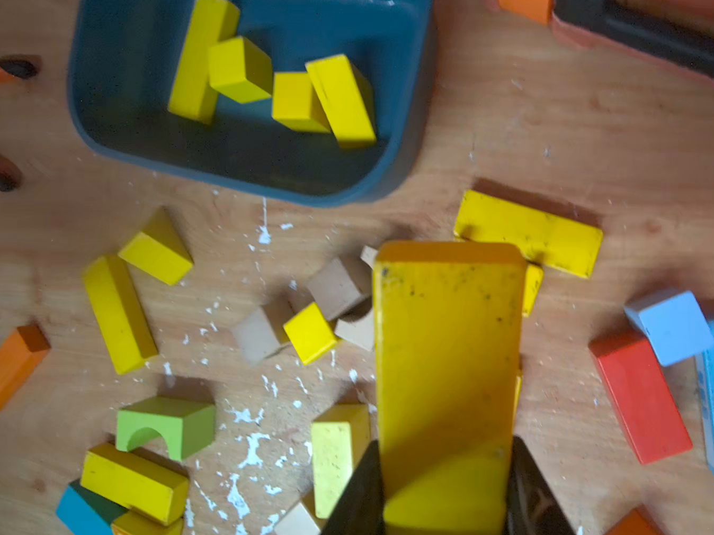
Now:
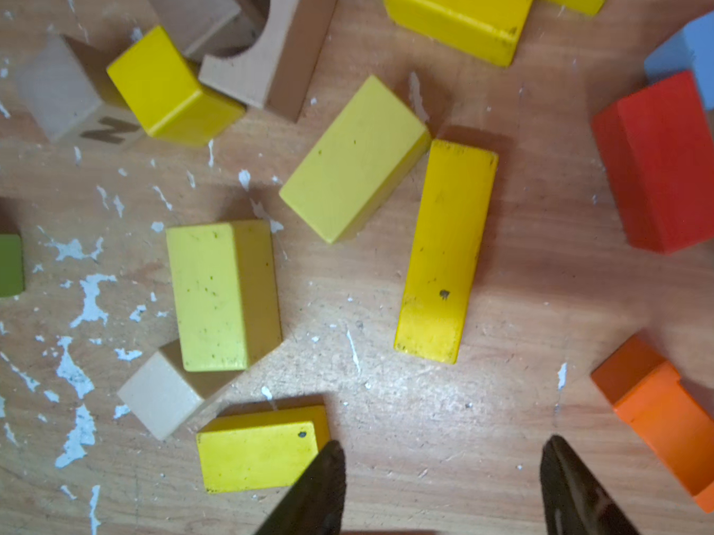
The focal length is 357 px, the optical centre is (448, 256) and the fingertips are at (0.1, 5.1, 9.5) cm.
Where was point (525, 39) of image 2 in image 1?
[538, 291]
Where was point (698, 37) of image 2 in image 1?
[650, 321]
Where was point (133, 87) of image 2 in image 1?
[297, 337]
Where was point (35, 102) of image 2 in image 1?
[241, 342]
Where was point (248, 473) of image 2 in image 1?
out of view
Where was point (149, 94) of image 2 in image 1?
[306, 341]
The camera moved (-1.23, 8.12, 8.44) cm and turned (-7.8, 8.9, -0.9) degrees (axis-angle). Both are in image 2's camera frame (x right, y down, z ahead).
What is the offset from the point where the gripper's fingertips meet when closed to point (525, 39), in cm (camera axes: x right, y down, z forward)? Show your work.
Match in image 1: (538, 291)
Lens distortion: small, but non-square pixels can throw off triangulation
Estimated depth ≈ 16.3 cm
Right of the camera ≈ 3.5 cm
Down from the camera ≈ -9.2 cm
From the fingertips = (right, down, depth) - fingertips = (3.5, -9.2, 16.3) - (0.1, 5.1, 9.5) = (3.4, -14.3, 6.8) cm
Between the fingers? no
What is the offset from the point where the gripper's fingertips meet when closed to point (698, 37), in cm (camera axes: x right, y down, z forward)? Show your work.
Match in image 1: (650, 321)
Lens distortion: small, but non-square pixels can throw off triangulation
Estimated depth ≈ 13.0 cm
Right of the camera ≈ 9.2 cm
Down from the camera ≈ -7.5 cm
From the fingertips = (right, down, depth) - fingertips = (9.2, -7.5, 13.0) - (0.1, 5.1, 9.5) = (9.1, -12.6, 3.5) cm
Between the fingers? no
